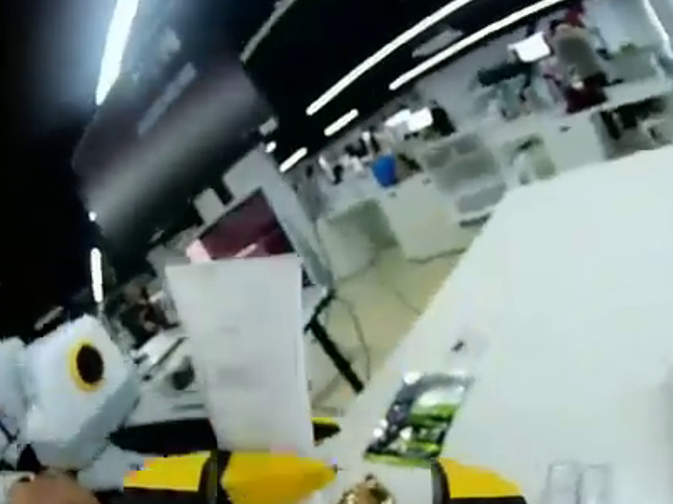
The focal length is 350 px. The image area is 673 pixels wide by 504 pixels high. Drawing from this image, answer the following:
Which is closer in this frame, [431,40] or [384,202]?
[384,202]

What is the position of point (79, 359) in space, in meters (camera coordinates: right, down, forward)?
(-0.133, 0.051, 0.142)

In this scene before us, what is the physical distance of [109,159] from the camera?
2.283ft

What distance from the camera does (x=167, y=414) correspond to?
0.555 feet

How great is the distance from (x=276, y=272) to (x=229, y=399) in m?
0.058

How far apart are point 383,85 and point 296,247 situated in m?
4.983

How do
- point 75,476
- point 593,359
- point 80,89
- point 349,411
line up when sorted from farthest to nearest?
point 80,89 > point 349,411 > point 593,359 > point 75,476

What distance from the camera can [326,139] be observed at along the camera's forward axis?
5187 mm

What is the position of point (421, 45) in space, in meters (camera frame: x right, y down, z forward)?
(1.270, -3.095, 4.526)

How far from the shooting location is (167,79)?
0.556 meters

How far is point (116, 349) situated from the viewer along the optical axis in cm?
17.0

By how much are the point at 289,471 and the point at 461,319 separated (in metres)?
0.507

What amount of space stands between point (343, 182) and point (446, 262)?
1337mm

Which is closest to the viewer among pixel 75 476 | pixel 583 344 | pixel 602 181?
pixel 75 476

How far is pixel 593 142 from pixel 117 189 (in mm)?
2417

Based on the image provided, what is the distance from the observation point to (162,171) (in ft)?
2.110

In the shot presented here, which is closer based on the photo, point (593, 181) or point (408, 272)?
point (593, 181)

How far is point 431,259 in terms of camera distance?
3055mm

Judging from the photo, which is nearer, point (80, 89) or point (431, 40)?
point (80, 89)

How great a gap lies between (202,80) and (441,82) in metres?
5.074

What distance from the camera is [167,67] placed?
54.7 centimetres

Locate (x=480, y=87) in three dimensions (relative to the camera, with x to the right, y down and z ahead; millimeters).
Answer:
(2089, -2461, 4505)

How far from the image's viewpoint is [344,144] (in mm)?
5182
